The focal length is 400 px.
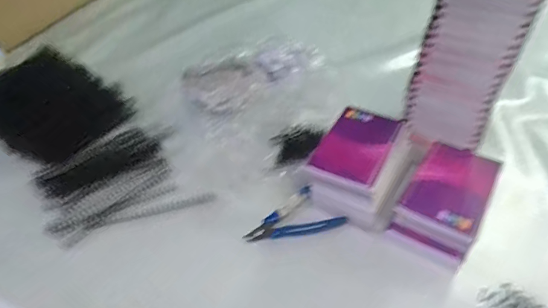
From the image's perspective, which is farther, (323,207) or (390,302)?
(323,207)

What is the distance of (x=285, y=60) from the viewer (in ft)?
2.068

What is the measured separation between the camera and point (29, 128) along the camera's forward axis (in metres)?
0.839

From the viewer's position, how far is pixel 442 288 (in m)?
0.405

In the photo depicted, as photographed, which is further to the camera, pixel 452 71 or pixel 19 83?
pixel 19 83

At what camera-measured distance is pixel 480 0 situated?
39.9 cm

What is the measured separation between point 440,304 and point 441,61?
0.258 meters

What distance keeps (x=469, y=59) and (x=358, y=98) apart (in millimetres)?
506

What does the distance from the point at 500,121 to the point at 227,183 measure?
0.435 metres

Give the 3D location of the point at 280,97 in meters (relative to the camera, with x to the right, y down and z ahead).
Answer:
(0.010, -0.082, 0.590)

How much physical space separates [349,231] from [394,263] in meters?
0.062

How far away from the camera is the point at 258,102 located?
1.845ft

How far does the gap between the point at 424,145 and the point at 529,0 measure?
19.4 cm

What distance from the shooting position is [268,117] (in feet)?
1.867

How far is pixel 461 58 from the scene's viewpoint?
44.2cm

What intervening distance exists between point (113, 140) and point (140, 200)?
0.124 meters

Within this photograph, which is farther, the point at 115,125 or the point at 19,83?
the point at 19,83

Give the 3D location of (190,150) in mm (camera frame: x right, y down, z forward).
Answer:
(-117, -5, 569)

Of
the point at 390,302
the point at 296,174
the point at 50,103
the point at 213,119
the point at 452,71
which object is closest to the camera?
the point at 390,302

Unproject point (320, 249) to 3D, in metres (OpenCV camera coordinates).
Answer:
(0.053, 0.109, 0.460)

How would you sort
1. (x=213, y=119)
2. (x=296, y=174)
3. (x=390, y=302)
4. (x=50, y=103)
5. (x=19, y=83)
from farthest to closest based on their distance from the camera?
1. (x=50, y=103)
2. (x=19, y=83)
3. (x=213, y=119)
4. (x=296, y=174)
5. (x=390, y=302)

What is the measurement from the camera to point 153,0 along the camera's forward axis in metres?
1.040

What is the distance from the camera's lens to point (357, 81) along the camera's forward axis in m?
0.936
